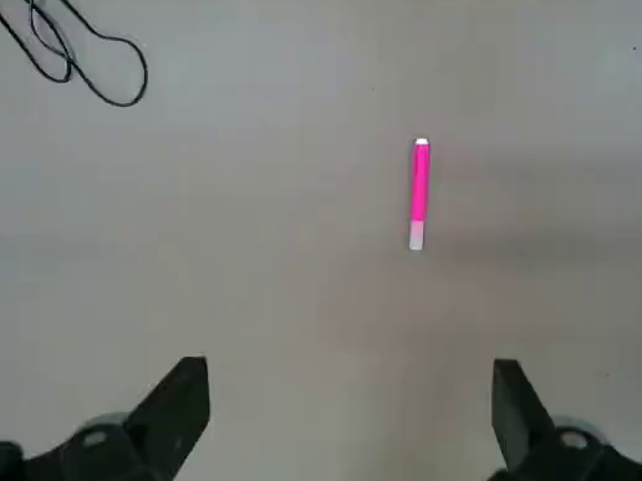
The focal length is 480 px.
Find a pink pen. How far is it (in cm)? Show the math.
Position in the image: (422, 146)
Opposite edges: (417, 250), (422, 138)
Span in the image = √((422 − 417)² + (250 − 138)²) = 112 px
True span ≈ 13.5 cm
Depth = focal length × true span ÷ span in the image = 480 × 13.5 ÷ 112 = 57.9 cm
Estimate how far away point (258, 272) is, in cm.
60.6
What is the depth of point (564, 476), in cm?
8.4
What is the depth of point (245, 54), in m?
0.553
